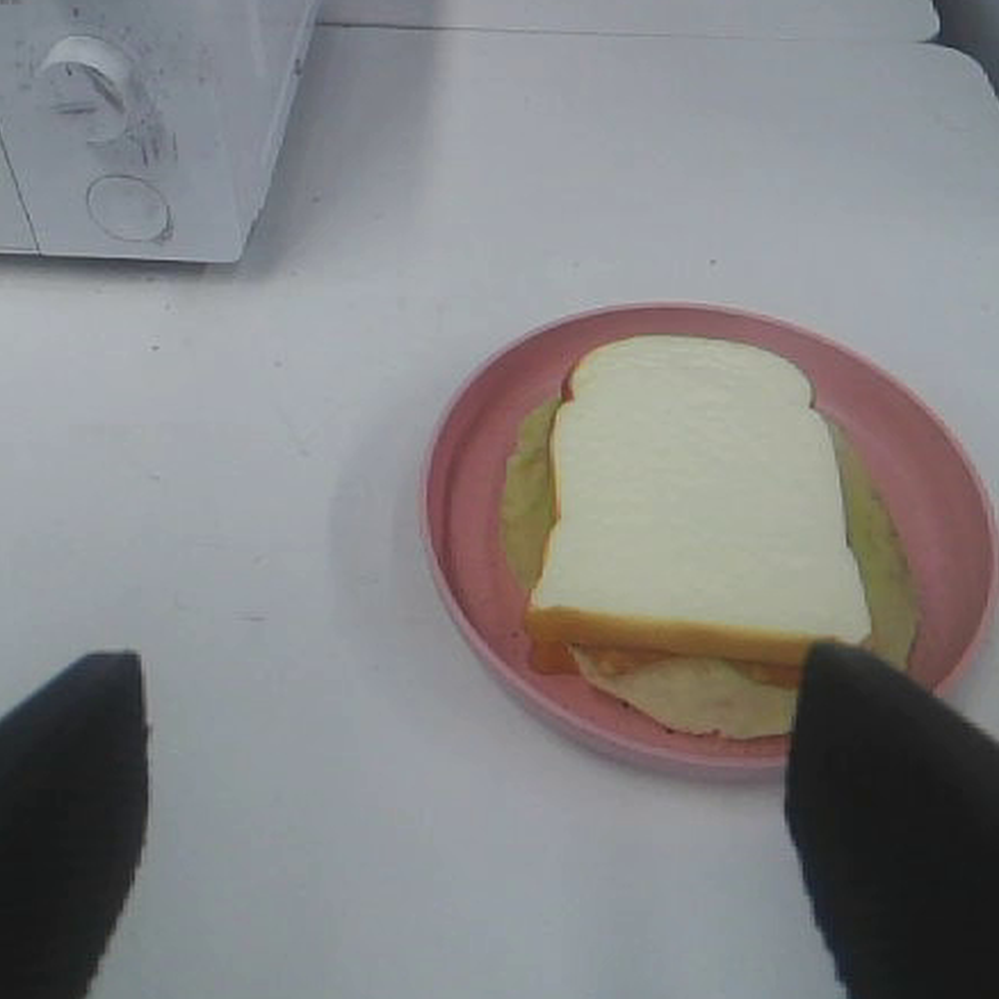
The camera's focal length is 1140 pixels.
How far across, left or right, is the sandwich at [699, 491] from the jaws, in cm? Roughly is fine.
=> Right: 8 cm.
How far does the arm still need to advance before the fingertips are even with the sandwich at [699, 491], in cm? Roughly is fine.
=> Around 26 cm.
